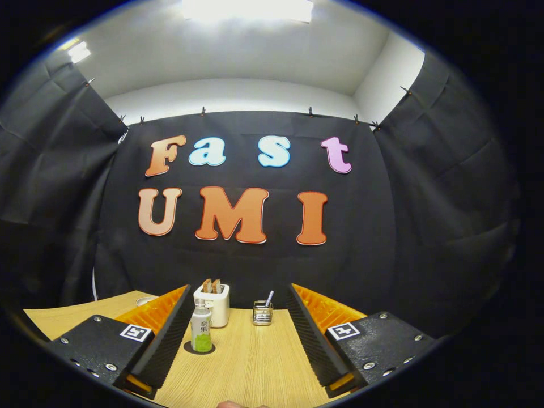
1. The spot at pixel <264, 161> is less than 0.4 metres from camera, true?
no
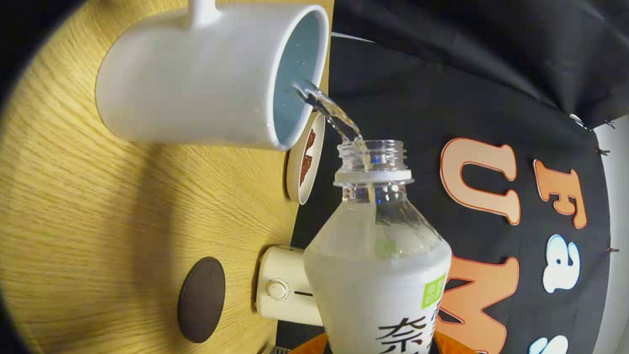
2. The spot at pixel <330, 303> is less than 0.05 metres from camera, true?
no
